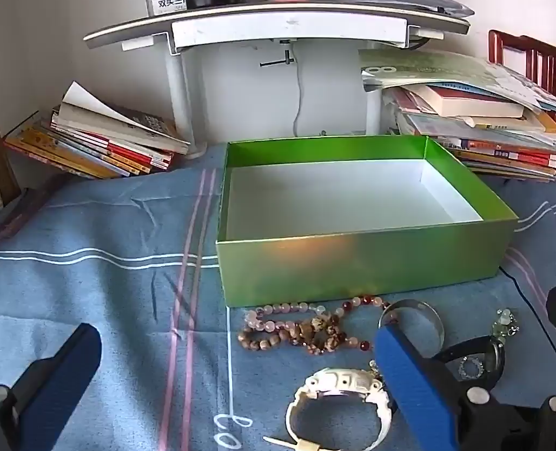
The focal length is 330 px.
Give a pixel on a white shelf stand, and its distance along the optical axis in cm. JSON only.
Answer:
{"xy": [275, 28], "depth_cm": 29.0}

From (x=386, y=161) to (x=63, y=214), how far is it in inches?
18.43

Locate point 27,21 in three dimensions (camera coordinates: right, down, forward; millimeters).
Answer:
(-483, -420, 428)

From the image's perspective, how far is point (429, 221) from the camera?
0.376 metres

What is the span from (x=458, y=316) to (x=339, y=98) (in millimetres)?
492

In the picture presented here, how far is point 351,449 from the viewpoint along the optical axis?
176mm

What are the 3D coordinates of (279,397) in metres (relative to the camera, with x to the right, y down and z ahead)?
(0.004, 0.120, 0.211)

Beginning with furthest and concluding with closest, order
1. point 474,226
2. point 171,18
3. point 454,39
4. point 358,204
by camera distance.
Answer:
point 454,39 > point 358,204 > point 171,18 > point 474,226

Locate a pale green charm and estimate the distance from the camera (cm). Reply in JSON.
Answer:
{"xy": [504, 323], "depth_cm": 23.3}

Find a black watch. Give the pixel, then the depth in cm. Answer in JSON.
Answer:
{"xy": [480, 363], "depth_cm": 21.7}

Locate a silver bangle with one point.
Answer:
[426, 315]

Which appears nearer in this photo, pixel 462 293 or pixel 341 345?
pixel 341 345

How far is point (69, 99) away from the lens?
392 mm

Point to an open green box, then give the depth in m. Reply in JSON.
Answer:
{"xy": [361, 261], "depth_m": 0.259}

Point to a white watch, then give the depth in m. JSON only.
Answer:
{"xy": [337, 406], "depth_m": 0.203}

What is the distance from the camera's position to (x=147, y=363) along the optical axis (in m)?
0.230

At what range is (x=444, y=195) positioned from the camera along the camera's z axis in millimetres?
392

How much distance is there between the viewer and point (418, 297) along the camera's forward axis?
28.3 centimetres

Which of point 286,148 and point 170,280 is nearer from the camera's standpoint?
point 170,280

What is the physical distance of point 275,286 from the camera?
0.877 ft

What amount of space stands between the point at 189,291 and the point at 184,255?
0.054 m

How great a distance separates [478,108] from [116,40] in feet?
1.526

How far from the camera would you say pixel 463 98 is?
1.225 ft
